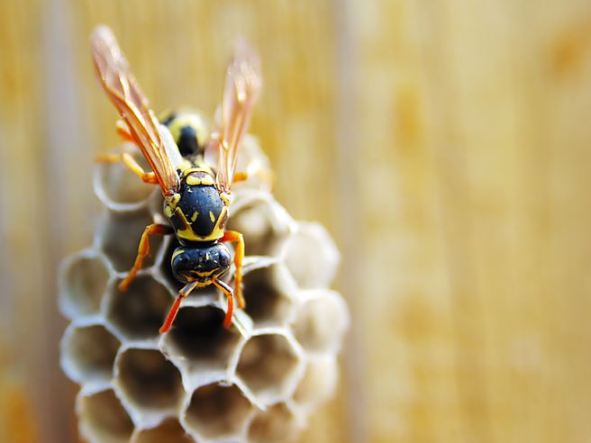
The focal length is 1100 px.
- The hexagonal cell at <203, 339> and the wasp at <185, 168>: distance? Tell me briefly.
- 1.3 centimetres or so.
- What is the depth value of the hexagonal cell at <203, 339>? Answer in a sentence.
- The hexagonal cell at <203, 339> sits about 8.5 centimetres away.
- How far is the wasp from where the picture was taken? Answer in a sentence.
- The depth is 8.2 centimetres.
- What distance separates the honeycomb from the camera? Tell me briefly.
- 8.4 centimetres or so.
